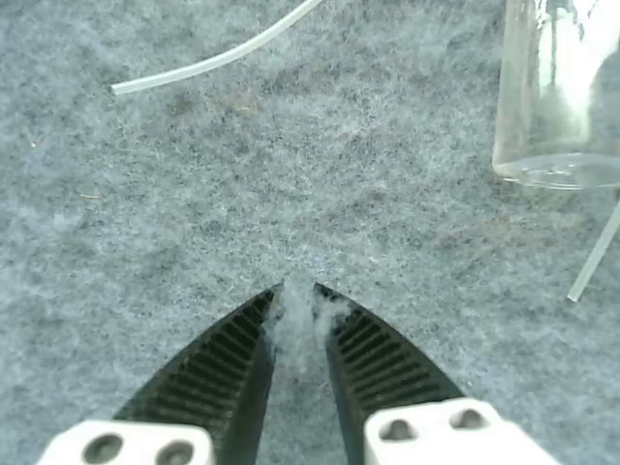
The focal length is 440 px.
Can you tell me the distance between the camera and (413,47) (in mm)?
143

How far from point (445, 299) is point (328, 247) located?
0.040m

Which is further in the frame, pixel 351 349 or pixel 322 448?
pixel 322 448

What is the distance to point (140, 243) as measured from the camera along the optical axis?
5.53 inches

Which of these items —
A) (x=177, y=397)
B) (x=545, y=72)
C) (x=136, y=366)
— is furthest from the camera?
(x=136, y=366)

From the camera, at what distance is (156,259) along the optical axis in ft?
0.459

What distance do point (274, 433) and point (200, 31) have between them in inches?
5.17

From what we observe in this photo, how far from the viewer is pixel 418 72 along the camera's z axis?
143 millimetres

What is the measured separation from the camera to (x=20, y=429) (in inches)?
5.39

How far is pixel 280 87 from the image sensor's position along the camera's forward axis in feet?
0.471

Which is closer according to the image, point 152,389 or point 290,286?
point 152,389

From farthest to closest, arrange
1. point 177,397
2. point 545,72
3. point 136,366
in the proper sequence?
point 136,366 → point 545,72 → point 177,397

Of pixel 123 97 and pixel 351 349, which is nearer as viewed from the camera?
pixel 351 349

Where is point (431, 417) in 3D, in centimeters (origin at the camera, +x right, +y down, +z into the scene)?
(2.1, 3.2, 7.7)

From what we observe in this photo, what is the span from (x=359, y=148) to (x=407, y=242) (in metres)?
0.034

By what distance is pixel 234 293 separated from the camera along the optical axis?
138mm

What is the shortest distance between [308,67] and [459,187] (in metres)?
0.063

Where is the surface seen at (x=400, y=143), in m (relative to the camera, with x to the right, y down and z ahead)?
(0.029, -0.028, 0.141)

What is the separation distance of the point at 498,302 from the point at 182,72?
0.411ft

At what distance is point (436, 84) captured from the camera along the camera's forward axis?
14.2 centimetres

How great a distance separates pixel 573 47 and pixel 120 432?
0.134 metres

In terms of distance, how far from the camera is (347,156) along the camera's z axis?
14.1 cm

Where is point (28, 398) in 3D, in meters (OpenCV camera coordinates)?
(-0.088, 0.052, 0.137)
